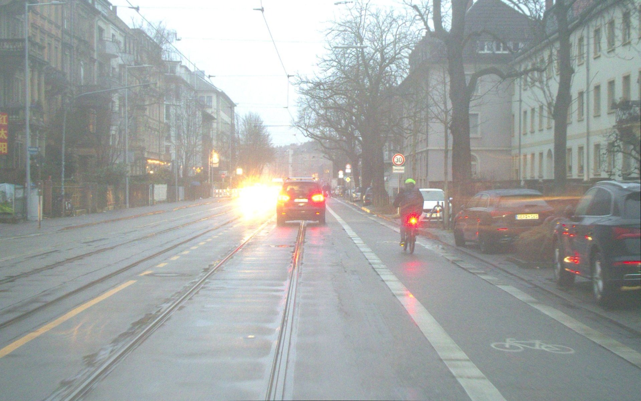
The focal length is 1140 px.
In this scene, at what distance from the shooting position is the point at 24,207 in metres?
48.1

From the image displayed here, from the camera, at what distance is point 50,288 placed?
16.7 meters

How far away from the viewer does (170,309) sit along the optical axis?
46.9 feet

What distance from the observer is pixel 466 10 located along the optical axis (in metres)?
32.6

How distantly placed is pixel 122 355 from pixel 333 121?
45.9 meters

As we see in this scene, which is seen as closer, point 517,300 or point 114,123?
point 517,300

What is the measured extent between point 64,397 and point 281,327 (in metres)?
4.26

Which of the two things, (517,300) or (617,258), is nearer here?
(617,258)

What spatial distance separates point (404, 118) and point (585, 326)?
42.9 metres

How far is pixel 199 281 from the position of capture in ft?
59.4

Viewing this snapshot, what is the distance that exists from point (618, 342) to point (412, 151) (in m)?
44.0

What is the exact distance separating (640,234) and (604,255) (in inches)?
31.3

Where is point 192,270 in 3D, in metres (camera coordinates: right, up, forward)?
(-2.26, -1.31, 20.45)

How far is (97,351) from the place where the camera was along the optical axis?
1059 cm

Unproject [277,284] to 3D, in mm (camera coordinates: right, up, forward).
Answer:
(-625, -1340, 17443)

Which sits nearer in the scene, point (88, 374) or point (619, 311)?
point (88, 374)

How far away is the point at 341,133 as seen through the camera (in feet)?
184

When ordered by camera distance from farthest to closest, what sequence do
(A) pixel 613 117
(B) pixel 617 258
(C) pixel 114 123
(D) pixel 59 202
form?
1. (C) pixel 114 123
2. (A) pixel 613 117
3. (D) pixel 59 202
4. (B) pixel 617 258

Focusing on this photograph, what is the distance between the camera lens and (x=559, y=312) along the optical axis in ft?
48.7

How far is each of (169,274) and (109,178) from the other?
1873 inches

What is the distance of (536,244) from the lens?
22.1m

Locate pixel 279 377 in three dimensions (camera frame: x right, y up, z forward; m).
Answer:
(-0.32, -1.46, 9.32)

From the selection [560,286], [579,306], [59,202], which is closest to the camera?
[579,306]
